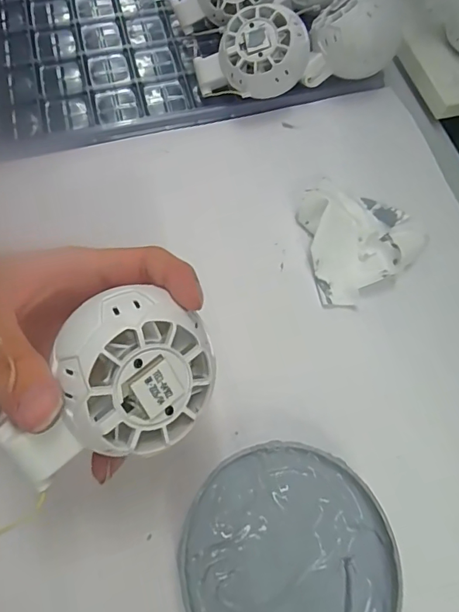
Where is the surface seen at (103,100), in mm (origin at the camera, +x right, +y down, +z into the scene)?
(-96, -156, 327)

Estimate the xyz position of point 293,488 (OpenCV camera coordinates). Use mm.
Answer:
(32, 90, 263)

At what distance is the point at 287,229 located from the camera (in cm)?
31.2

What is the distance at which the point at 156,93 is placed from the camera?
0.334 metres

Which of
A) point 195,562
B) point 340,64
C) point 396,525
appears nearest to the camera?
point 195,562

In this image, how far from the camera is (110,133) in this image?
315 millimetres

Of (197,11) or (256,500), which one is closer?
(256,500)

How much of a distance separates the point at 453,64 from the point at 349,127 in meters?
0.096

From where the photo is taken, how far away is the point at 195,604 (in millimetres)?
242

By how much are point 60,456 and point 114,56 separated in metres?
0.297

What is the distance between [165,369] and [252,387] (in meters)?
0.122

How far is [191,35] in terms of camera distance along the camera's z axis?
0.343 m

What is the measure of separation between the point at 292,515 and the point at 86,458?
110mm

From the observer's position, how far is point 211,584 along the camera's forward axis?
0.805ft

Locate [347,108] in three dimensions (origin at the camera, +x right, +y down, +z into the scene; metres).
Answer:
(0.091, -0.153, 0.343)

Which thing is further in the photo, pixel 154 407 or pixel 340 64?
pixel 340 64

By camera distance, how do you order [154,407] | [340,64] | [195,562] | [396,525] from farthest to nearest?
[340,64], [396,525], [195,562], [154,407]

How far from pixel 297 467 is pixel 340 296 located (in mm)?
100

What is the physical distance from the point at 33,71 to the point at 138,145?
0.108 m

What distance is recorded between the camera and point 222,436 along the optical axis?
27.6 centimetres

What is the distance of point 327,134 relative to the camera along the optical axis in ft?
1.095

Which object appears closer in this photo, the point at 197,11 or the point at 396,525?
the point at 396,525

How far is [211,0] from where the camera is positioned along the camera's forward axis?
31.6 cm
